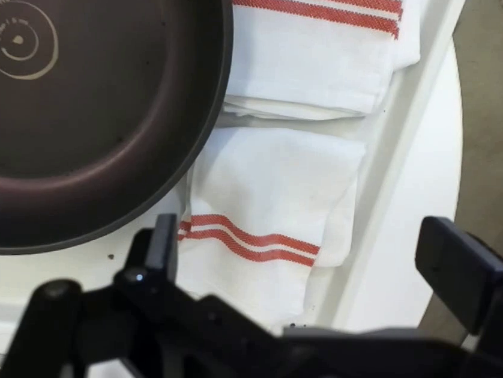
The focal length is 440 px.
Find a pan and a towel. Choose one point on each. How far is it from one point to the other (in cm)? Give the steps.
Pan: at (29, 76), depth ≈ 35.5 cm
Towel: at (272, 173), depth ≈ 37.6 cm
Difference in the image plane ≈ 21.4 cm
Depth difference = 37.6 − 35.5 = 2.1 cm
Straight-line distance = √(difference in the image plane² + depth difference²) = √(21.4² + 2.1²) = 21.5 cm
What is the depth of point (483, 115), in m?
1.307
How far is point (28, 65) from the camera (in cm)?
35.2
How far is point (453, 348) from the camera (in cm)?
9.5
